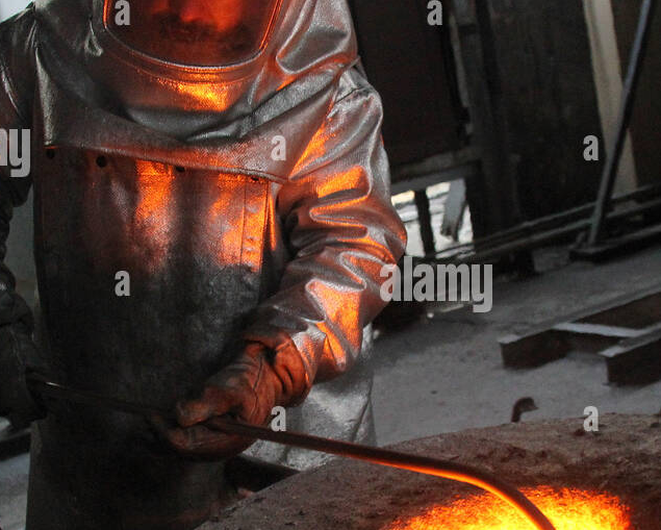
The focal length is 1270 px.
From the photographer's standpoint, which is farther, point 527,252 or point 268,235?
point 527,252

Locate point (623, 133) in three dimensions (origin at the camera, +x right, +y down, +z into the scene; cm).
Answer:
(160, -72, 690)

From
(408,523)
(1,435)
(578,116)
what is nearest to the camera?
(408,523)

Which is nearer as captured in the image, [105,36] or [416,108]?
[105,36]

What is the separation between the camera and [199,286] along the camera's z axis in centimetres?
219

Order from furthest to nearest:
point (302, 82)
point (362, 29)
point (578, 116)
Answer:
point (578, 116) → point (362, 29) → point (302, 82)

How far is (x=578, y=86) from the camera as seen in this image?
801 cm

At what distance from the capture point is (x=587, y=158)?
26.4 feet

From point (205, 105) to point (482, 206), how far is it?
5.35 metres

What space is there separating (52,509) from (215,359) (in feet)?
1.38

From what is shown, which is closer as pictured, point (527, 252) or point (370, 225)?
point (370, 225)

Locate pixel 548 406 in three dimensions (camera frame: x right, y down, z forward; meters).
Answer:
(0.83, 0.54, 4.79)

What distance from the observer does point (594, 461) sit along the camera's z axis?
191cm

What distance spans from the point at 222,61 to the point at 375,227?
38 cm

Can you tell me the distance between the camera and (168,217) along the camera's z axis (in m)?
2.18

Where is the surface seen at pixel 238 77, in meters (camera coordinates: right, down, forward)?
(-0.15, -0.31, 2.14)

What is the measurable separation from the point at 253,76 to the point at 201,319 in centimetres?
42

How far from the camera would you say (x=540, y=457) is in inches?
77.1

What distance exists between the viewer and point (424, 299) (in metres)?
6.43

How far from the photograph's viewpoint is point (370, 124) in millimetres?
2271

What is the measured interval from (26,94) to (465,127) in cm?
506

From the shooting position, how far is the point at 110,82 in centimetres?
214

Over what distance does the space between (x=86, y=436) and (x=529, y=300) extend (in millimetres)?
4718
